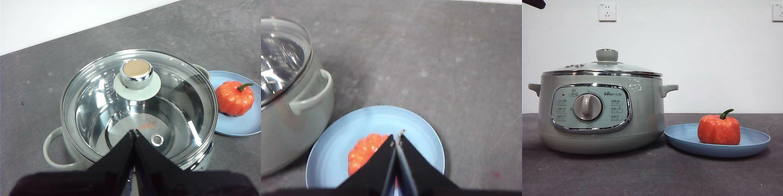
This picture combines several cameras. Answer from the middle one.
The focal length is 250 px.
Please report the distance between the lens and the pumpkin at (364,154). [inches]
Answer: Roughly 13 in
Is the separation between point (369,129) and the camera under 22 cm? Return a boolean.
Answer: False
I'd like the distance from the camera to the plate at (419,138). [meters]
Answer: Roughly 0.40 m
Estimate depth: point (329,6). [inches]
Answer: Roughly 30 in
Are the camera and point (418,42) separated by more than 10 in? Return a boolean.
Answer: True
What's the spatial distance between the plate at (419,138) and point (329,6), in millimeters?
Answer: Roughly 559 mm
